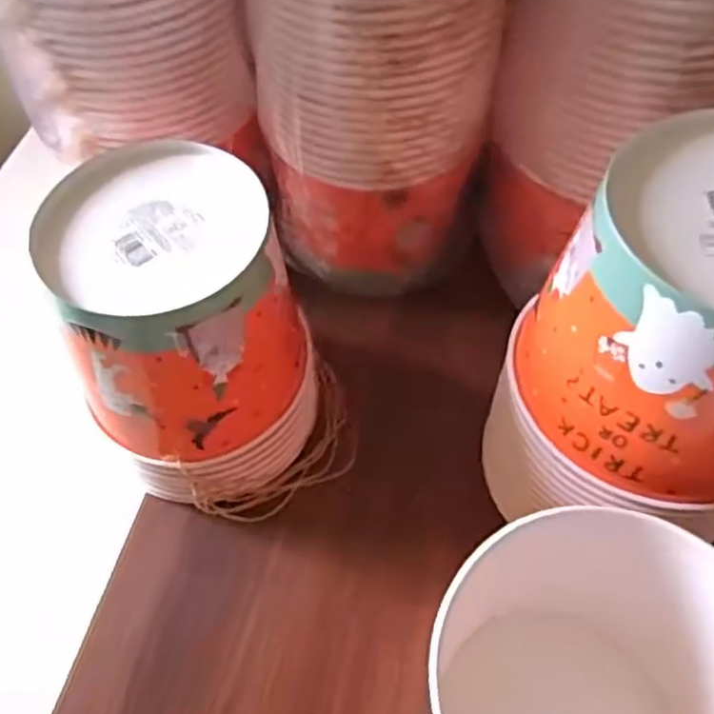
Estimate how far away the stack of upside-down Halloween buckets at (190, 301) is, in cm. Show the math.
Edge pixels: (121, 148), (239, 499)
Physical size ≈ 24.1 cm
Size in pixels = √((239 − 121)² + (499 − 148)²) = 370 px
Focal length ≈ 710 px
Distance = focal length × physical size ÷ size in pixels = 710 × 24.1 ÷ 370 = 46.2 cm
